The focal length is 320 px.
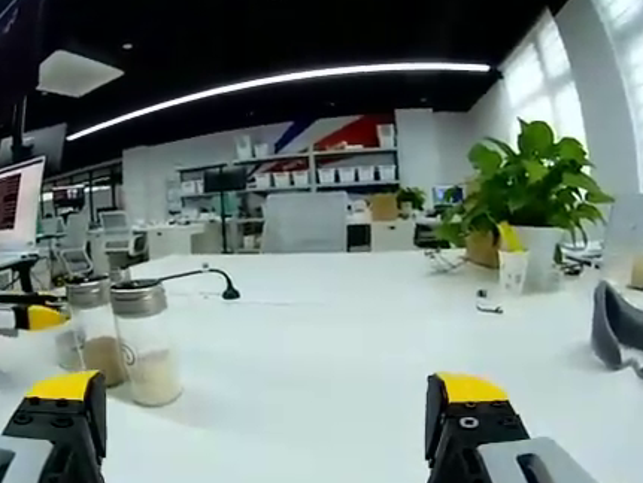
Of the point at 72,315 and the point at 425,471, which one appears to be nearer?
the point at 425,471

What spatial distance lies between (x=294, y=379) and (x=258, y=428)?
0.092 metres

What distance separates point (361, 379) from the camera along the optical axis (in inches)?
12.60

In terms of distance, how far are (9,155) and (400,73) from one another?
4704mm

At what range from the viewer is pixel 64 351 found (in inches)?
10.80

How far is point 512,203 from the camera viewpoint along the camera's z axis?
541 mm

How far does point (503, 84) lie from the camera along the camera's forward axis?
10.954 feet

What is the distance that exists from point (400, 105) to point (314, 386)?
228.32 inches

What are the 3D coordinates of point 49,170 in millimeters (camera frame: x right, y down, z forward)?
(-1659, -447, 1377)

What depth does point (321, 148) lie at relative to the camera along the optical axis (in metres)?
5.299

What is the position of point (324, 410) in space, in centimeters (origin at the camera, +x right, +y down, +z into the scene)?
(0.8, 15.8, 26.5)

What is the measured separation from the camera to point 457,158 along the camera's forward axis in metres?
4.935

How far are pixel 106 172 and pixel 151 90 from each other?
2.236 m

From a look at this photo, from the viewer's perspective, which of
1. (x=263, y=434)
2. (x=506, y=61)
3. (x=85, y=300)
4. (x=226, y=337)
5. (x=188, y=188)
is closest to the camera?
(x=263, y=434)

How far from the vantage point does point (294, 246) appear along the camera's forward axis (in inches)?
62.90

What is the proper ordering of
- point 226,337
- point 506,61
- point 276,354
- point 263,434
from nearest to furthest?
point 263,434 < point 276,354 < point 226,337 < point 506,61

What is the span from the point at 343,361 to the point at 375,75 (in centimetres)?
464.2

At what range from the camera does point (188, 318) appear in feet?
1.663

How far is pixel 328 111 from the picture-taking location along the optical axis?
5.312 meters

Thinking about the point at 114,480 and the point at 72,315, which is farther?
the point at 72,315

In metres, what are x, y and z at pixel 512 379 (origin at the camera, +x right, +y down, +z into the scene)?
(0.216, 0.148, 0.275)

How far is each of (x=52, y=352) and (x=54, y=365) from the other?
52 millimetres
